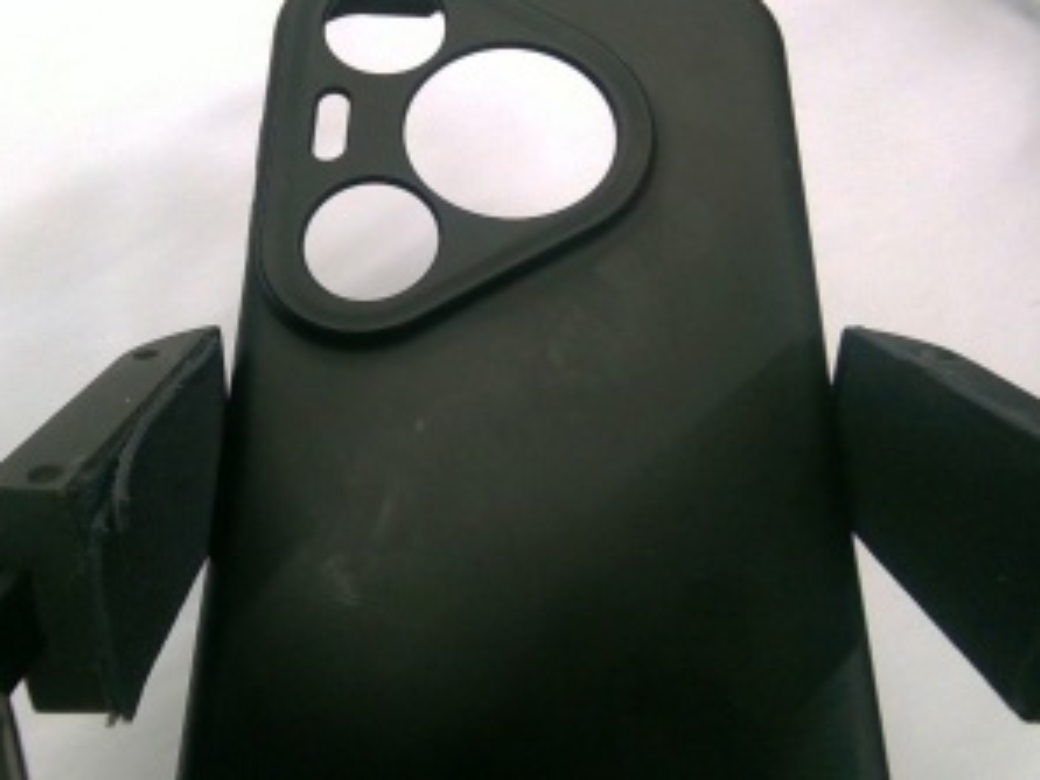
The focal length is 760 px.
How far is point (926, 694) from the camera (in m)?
0.162
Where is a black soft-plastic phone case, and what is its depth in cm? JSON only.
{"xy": [534, 592], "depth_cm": 8.1}
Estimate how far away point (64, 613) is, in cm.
6.2
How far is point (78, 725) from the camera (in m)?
0.132
